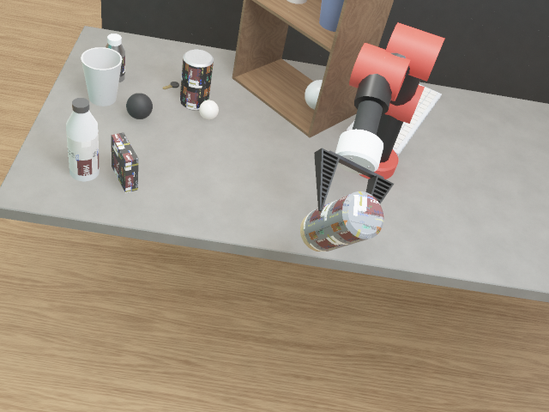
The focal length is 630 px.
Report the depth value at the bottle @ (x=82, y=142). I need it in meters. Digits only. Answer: 1.14
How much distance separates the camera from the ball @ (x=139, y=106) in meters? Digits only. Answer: 1.32
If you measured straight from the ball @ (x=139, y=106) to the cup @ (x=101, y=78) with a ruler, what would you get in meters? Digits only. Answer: 0.10
